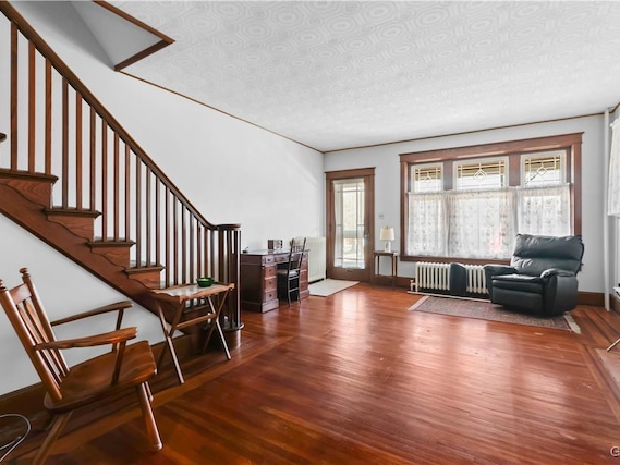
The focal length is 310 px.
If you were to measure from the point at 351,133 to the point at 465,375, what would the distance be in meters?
4.41

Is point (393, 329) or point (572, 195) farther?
point (572, 195)

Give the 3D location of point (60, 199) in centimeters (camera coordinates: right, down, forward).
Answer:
(-229, -30, 280)

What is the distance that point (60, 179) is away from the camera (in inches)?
108

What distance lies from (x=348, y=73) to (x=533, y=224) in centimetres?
408

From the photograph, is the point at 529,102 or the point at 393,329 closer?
the point at 393,329

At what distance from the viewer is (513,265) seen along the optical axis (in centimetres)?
490

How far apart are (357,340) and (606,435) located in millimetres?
1904

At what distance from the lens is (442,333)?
11.7 ft

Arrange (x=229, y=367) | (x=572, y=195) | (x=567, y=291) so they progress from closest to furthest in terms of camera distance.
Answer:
1. (x=229, y=367)
2. (x=567, y=291)
3. (x=572, y=195)

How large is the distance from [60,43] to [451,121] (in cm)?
511

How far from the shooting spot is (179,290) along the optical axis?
2660 mm

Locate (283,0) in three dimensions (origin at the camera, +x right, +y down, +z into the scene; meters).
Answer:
(-0.19, -1.69, 2.28)

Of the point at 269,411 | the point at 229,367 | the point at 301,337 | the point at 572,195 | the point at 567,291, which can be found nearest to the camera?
the point at 269,411

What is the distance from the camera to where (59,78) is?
290 cm

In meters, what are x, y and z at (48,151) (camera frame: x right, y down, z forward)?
(-1.68, -0.52, 1.96)

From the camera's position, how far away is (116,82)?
3256 mm

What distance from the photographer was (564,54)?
309 centimetres

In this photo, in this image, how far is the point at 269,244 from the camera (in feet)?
17.3

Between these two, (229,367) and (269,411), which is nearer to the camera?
(269,411)

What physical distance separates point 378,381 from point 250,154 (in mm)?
3941

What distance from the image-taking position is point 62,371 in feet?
5.50

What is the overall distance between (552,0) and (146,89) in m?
3.85
